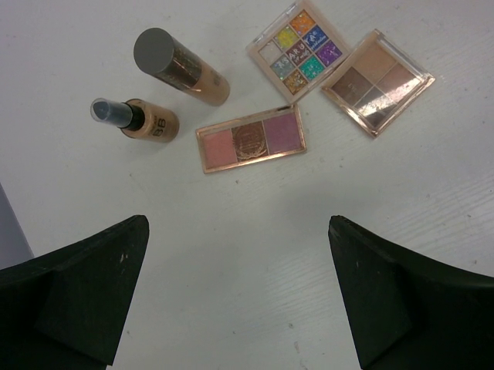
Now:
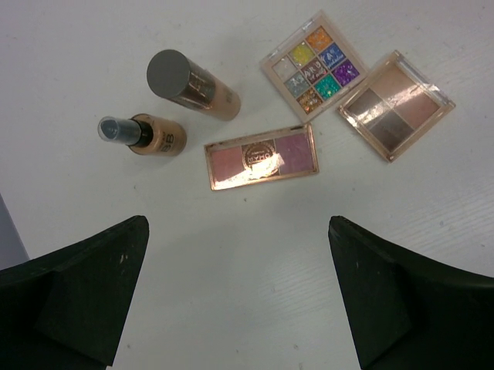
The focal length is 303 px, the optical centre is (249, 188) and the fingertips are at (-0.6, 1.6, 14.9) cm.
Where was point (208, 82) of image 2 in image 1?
[193, 61]
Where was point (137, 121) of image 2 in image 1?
[129, 105]
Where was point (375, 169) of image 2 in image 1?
[361, 146]
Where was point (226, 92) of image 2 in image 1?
[214, 75]
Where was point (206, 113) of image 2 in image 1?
[195, 97]
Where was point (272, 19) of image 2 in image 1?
[257, 6]
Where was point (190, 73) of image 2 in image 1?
[175, 50]
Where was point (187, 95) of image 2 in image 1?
[174, 73]
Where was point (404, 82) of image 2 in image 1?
[385, 59]
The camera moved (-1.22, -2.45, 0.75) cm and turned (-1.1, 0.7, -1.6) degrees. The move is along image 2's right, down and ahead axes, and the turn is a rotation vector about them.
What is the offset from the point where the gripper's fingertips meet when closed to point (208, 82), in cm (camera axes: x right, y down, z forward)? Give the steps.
Match in image 1: (193, 61)
Lens distortion: small
With the camera's turn undone = (193, 61) rotated by (1.1, -0.7, 1.6) degrees = (192, 52)
Shift in y = 52 - 82 = -30 px
Pixels from centre = 52 - 188 = -136 px
Depth = (focal length * move down - pixels from centre * move ahead) / shift = (303 * (-2.45) - (-136) * 0.75) / (-30) = (-742.35 - (-102)) / (-30) = -640.35 / (-30) = 21.3 cm
Right of the camera = (x - centre x) * depth / focal length = (208 - 249) * 21.3 / 303 = -2.9 cm
Down from the camera = (y - centre y) * depth / focal length = (82 - 188) * 21.3 / 303 = -7.5 cm
Offset = (right, down, depth) - fingertips = (-2.9, -7.5, 21.3) - (-0.6, 1.6, 14.9) = (-2.3, -9.1, 6.4) cm
Is that point where the fingertips would close? no
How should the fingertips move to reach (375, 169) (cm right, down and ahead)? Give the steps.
Match in image 1: (361, 146)
Lens distortion: small
With the camera's turn undone = (361, 146) rotated by (1.1, -0.7, 1.6) degrees = (358, 143)
Shift in y = 143 - 169 = -26 px
Pixels from centre = 143 - 188 = -45 px
Depth = (focal length * move down - pixels from centre * move ahead) / shift = (303 * (-2.45) - (-45) * 0.75) / (-26) = (-742.35 - (-33.75)) / (-26) = -708.6 / (-26) = 27.3 cm
Right of the camera = (x - centre x) * depth / focal length = (375 - 249) * 27.3 / 303 = 11.4 cm
Down from the camera = (y - centre y) * depth / focal length = (169 - 188) * 27.3 / 303 = -1.7 cm
Offset = (right, down, depth) - fingertips = (11.4, -1.7, 27.3) - (-0.6, 1.6, 14.9) = (12.0, -3.3, 12.4) cm
Is that point where the fingertips would close? no
